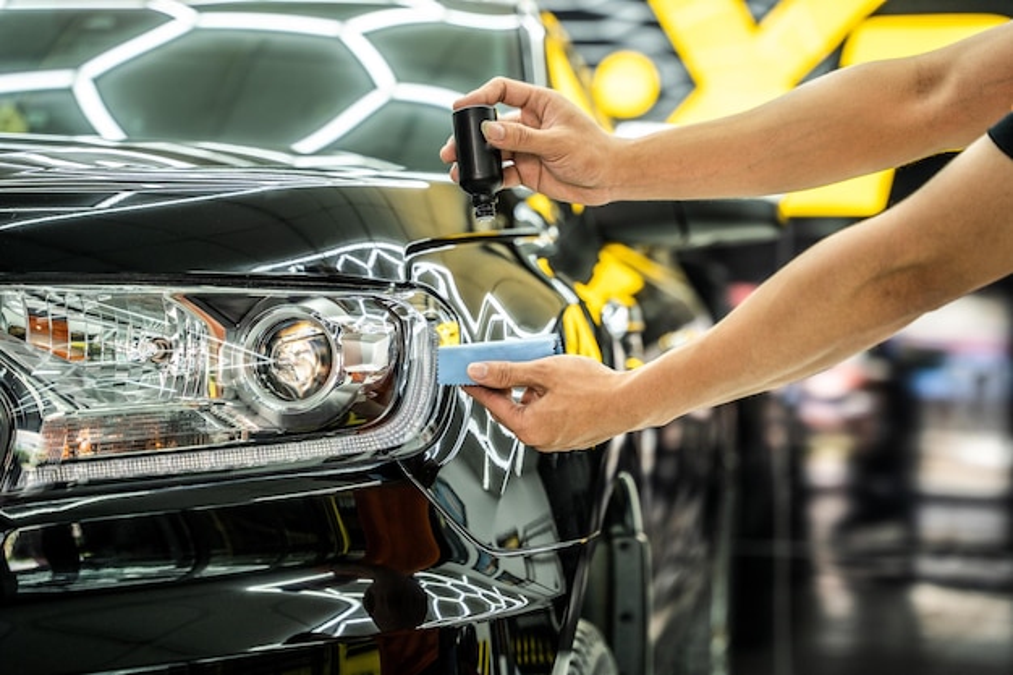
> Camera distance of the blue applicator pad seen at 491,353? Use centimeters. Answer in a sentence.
In this image, the depth of the blue applicator pad seen at 491,353 is roughly 134.0 centimeters.
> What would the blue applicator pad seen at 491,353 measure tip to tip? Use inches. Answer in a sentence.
Lengthwise, the blue applicator pad seen at 491,353 comes in at around 3.7 inches.
